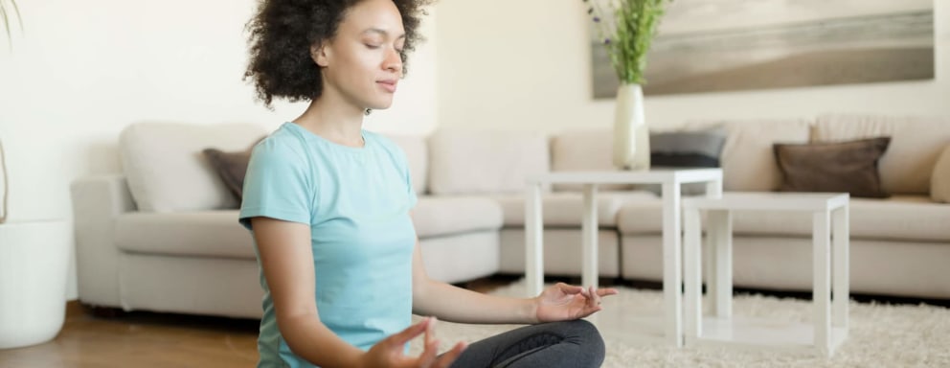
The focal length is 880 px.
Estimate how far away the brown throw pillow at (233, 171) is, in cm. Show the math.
Edge pixels: (265, 136), (239, 205)
Actual size ≈ 29.0 cm
Size in pixels = √((265 − 239)² + (205 − 136)²) = 74 px
Depth = focal length × actual size / size in pixels = 880 × 29.0 / 74 = 344.9 cm
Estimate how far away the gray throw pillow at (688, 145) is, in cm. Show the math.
Edge pixels: (649, 144), (724, 144)
Actual size ≈ 35.3 cm
Size in pixels = 724 − 649 = 75 px
Depth = focal length × actual size / size in pixels = 880 × 35.3 / 75 = 414.2 cm
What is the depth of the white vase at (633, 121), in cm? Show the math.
Edge pixels: (631, 83), (631, 170)
Actual size ≈ 29.2 cm
Size in pixels = 170 − 83 = 87 px
Depth = focal length × actual size / size in pixels = 880 × 29.2 / 87 = 295.4 cm
